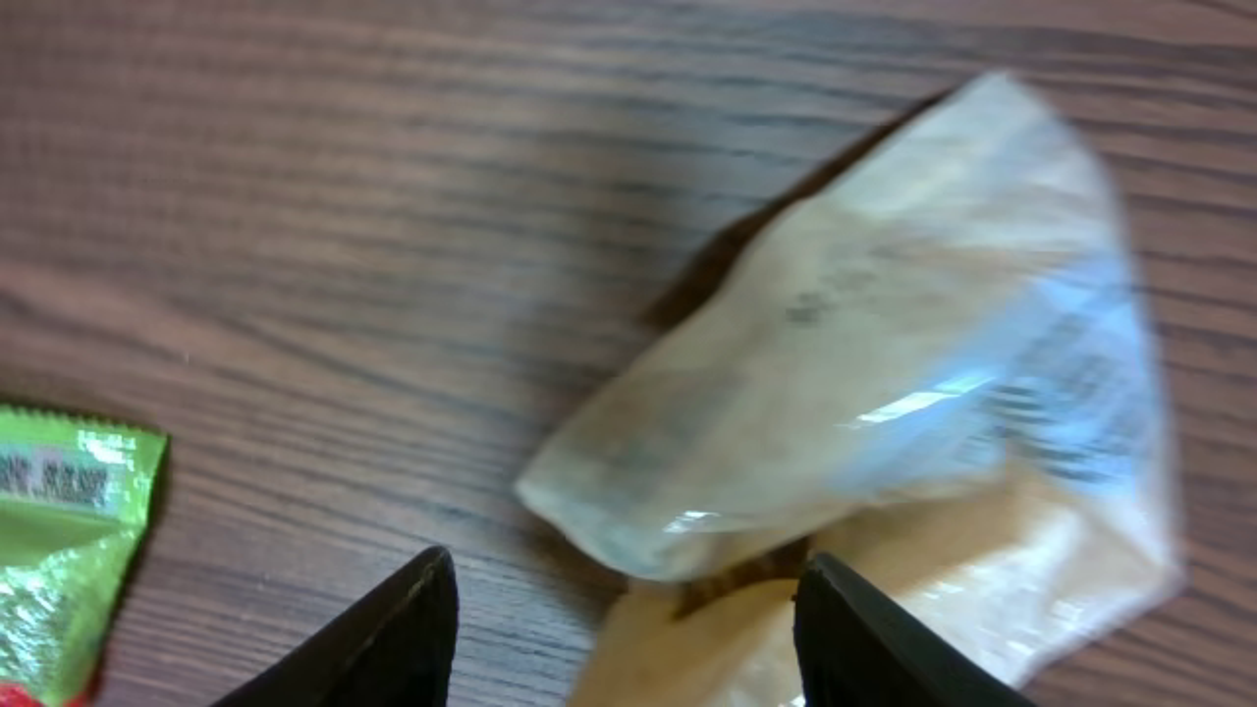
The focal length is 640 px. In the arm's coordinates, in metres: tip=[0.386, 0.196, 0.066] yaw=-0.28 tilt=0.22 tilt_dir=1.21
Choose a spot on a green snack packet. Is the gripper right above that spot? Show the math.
Green snack packet: at (75, 462)
Going straight down, the gripper lands at: (619, 430)
Offset right in the picture: about -0.139 m
Offset up in the picture: about -0.008 m
Picture right, in the arm's axes = (cos(yaw), sin(yaw)) = (cos(-0.28), sin(-0.28)) = (0.961, -0.276)
Picture up, in the arm's axes = (-sin(yaw), cos(yaw)) = (0.276, 0.961)
Move = offset right * picture right + offset up * picture up = -0.139 * (0.961, -0.276) + (-0.008) * (0.276, 0.961) = (-0.136, 0.031) m
Goal = tip + move = (0.386, 0.196) + (-0.136, 0.031) = (0.250, 0.227) m
Length of the move = sqrt((-0.136)^2 + 0.031^2) = 0.139 m
Lined up (within 0.02 m)? 0.139 >= 0.02, so no
